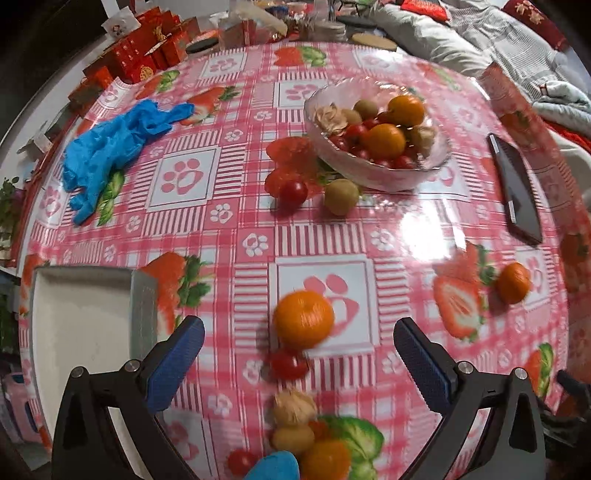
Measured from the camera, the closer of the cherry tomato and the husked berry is the husked berry.
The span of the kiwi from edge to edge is 3 cm.
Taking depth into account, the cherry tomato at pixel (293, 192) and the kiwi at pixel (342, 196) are 4 cm apart.
